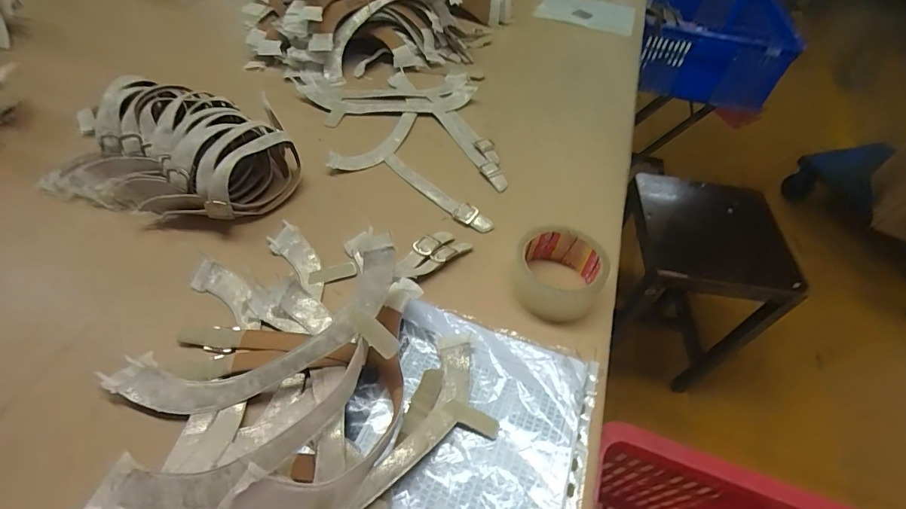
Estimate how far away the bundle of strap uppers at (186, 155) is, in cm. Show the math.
Opposite edges: (78, 129), (300, 168)
Real span ≈ 25.8 cm
Span in the image = √((300 − 78)² + (168 − 129)²) = 225 px
Focal length ≈ 430 px
Depth = focal length × real span / span in the image = 430 × 25.8 / 225 = 49.3 cm
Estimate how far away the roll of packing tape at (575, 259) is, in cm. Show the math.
Opposite edges: (512, 269), (610, 269)
Real span ≈ 10.2 cm
Span in the image = 610 − 512 = 98 px
Depth = focal length × real span / span in the image = 430 × 10.2 / 98 = 44.8 cm
